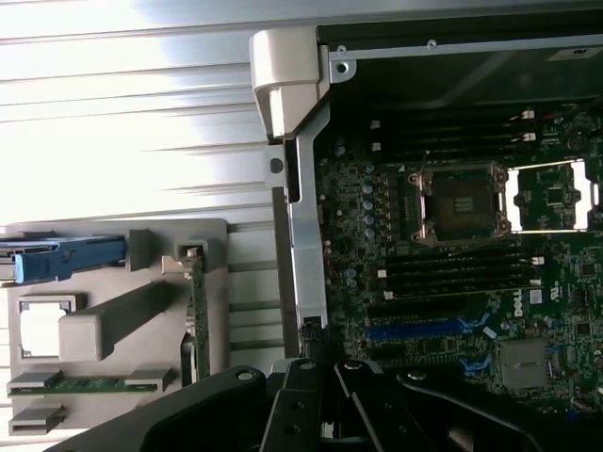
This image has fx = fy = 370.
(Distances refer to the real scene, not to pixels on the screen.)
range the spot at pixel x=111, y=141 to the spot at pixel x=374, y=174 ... 10 inches
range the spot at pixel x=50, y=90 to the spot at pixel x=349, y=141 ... 12 inches
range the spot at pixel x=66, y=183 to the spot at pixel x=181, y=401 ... 14 inches
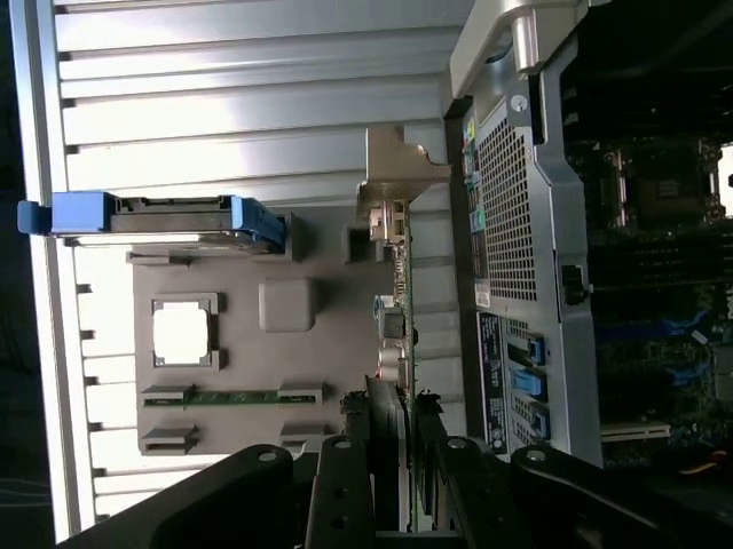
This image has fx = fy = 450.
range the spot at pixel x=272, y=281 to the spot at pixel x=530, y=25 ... 7 inches
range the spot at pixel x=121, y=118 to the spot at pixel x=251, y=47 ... 5 inches
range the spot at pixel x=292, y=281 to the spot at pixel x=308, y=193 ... 6 inches
